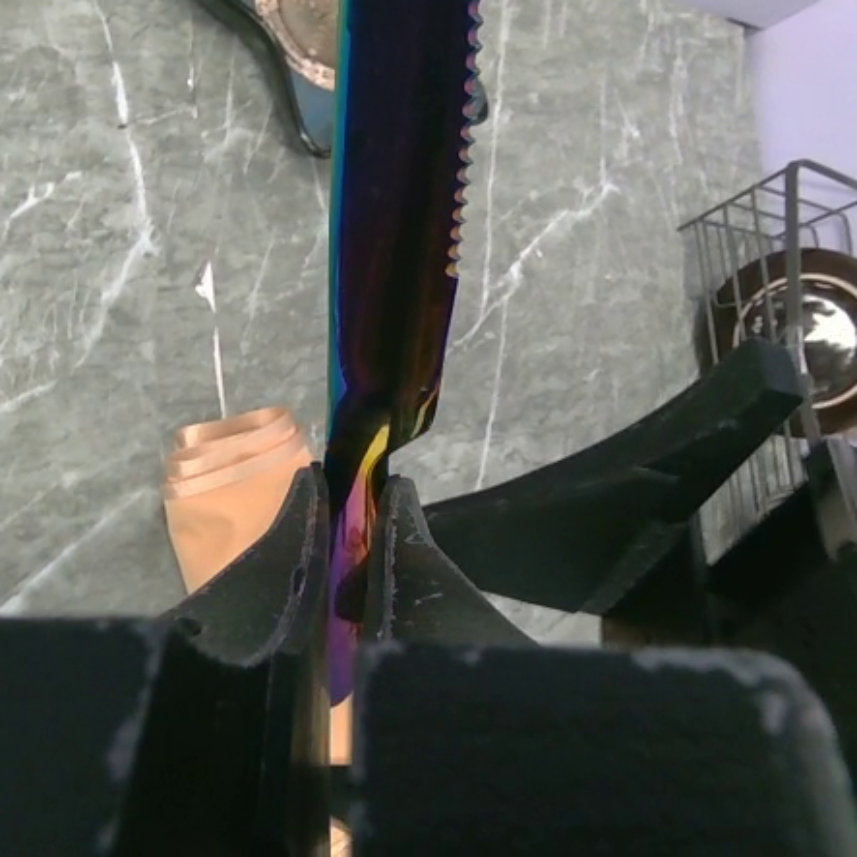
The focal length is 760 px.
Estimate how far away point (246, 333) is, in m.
0.423
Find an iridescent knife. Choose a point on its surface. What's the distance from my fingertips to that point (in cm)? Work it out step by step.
Where the fingertips would meet: at (365, 487), depth ≈ 14.9 cm
Iridescent knife: at (409, 20), depth ≈ 9.5 cm
Ahead = object depth − fingertip depth = 9.5 − 14.9 = -5.4 cm
Right of the fingertips ≈ 0.8 cm
Down from the fingertips ≈ -6.5 cm
Straight-line distance = √(ahead² + right² + down²) = √((-5.4)² + 0.8² + (-6.5)²) = 8.5 cm
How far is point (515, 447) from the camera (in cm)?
52.9
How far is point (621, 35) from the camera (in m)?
0.649
